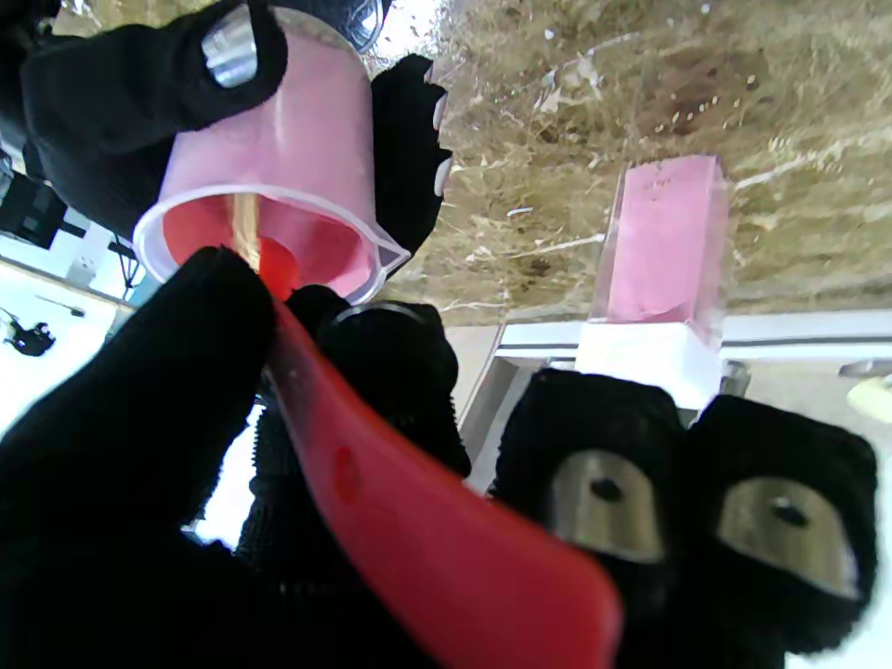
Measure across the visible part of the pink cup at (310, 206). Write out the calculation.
Real span ≈ 6.0 cm
Endpoints: (210, 126), (389, 270)
Span in the image = √((389 − 210)² + (270 − 126)²) = 230 px
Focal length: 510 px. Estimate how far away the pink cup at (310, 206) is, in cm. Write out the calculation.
Depth = focal length × real span / span in the image = 510 × 6.0 / 230 = 13.3 cm
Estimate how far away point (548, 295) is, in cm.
54.2
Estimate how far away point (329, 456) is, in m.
0.071
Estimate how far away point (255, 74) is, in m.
0.112
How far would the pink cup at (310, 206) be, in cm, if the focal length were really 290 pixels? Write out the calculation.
Depth = focal length × real span / span in the image = 290 × 6.0 / 230 = 7.6 cm
